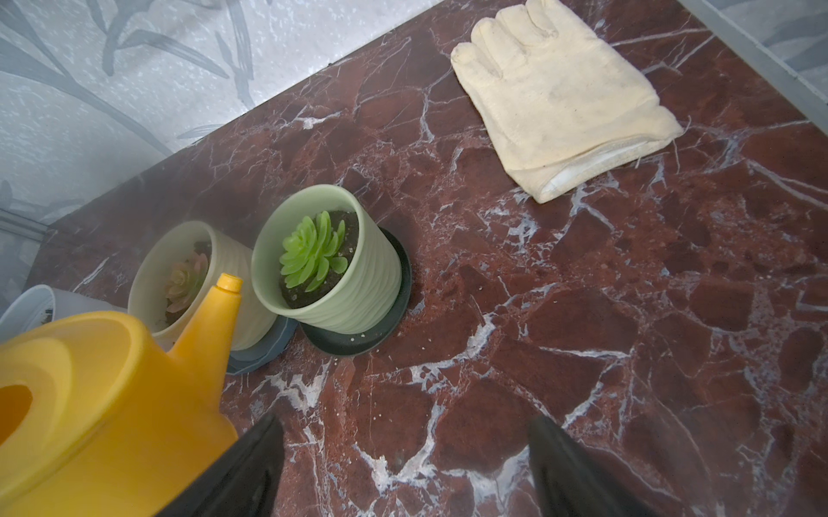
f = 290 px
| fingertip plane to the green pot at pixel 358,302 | 12 centimeters |
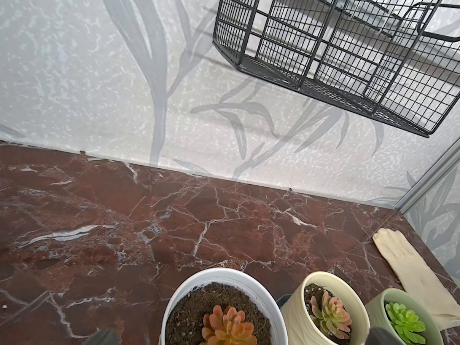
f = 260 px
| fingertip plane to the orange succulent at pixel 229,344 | 10 centimeters |
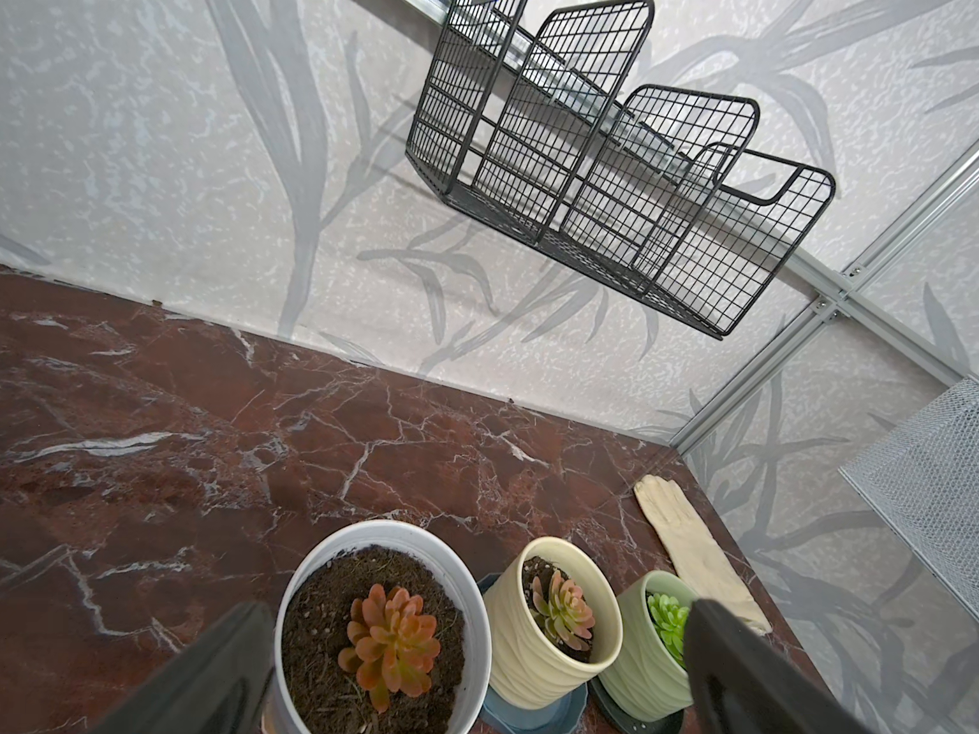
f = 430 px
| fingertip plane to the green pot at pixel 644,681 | 17 centimeters |
